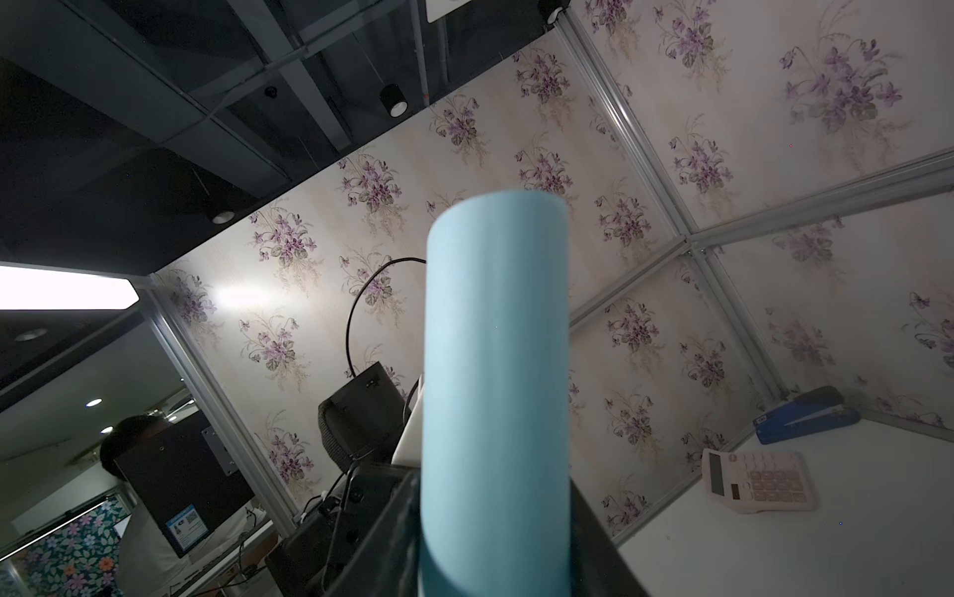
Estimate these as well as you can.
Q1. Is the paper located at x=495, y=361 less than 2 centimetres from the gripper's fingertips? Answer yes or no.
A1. no

